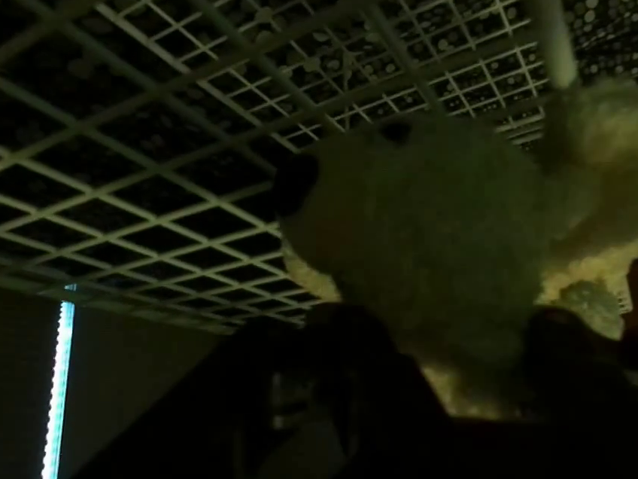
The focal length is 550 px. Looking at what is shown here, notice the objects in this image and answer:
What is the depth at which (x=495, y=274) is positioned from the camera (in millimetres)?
127

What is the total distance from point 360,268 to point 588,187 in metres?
0.059

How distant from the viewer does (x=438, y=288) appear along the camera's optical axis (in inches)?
4.98

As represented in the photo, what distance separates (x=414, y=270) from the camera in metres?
0.127

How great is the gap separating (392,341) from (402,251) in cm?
2.2

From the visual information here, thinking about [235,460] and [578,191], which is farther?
[578,191]

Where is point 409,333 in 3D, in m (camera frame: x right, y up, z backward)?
(0.021, -0.021, -0.127)

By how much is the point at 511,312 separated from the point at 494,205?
0.025 meters

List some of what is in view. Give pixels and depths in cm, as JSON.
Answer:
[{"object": "white bear", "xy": [451, 220], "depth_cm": 12.7}]

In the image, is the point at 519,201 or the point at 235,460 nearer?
the point at 235,460

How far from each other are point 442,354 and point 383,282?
0.068 feet

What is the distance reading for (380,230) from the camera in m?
0.129

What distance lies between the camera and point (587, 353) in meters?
0.105

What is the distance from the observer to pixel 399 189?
0.423ft

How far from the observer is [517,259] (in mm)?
128

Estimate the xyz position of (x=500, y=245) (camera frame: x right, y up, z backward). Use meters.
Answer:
(0.042, -0.001, -0.127)

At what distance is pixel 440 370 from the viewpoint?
125mm

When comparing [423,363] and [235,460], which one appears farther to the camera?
[423,363]
